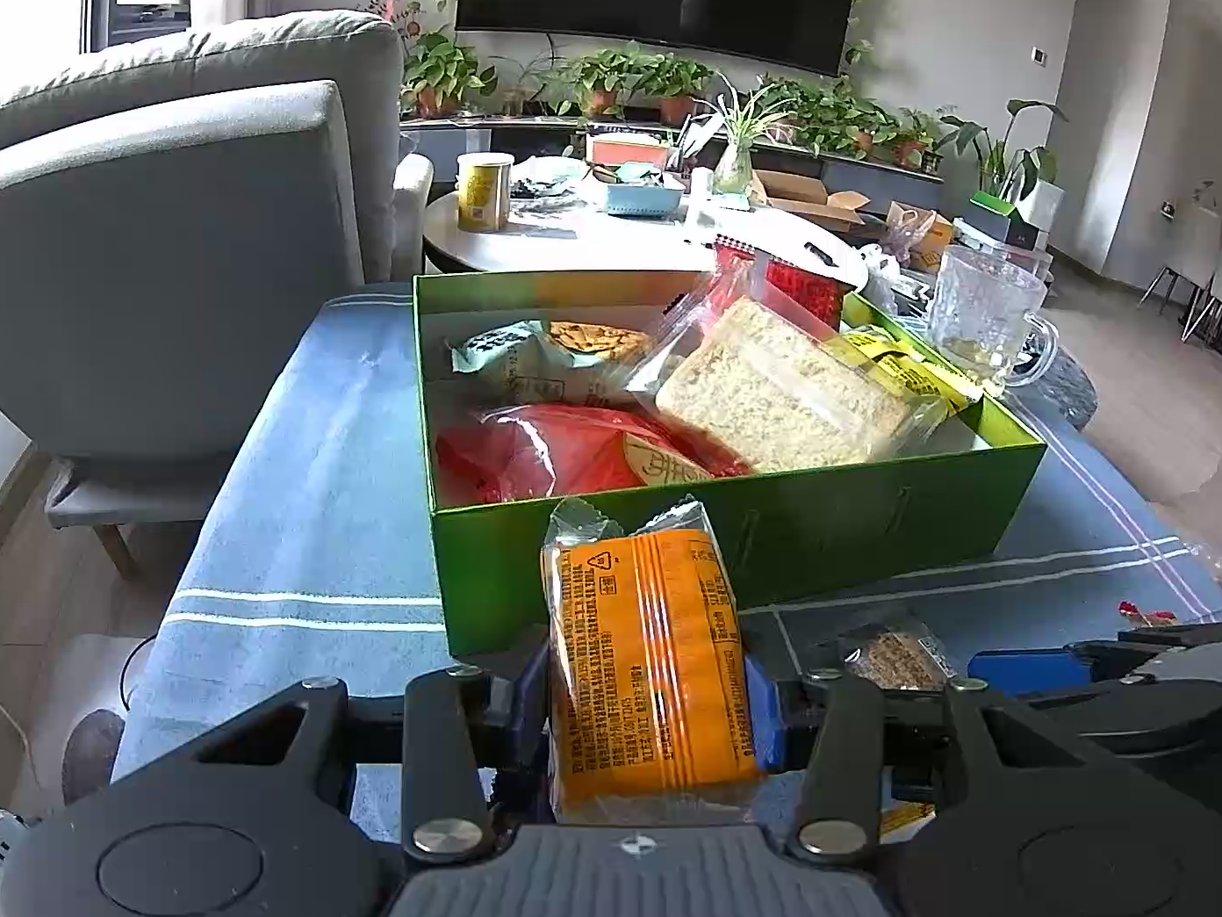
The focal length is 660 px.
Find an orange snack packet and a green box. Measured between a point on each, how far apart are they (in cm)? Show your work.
Orange snack packet: at (652, 667), depth ≈ 12.7 cm
Green box: at (815, 518), depth ≈ 24.3 cm
Difference across the image ≈ 6.9 cm
Depth difference = 24.3 - 12.7 = 11.6 cm
Distance = √(difference across the image² + depth difference²) = √(6.9² + 11.6²) = 13.5 cm
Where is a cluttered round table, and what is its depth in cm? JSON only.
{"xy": [604, 233], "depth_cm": 98.1}
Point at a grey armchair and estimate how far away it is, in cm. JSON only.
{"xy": [156, 255], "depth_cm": 43.8}
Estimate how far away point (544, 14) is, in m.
1.977
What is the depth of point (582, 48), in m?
2.127
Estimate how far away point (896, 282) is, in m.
1.169
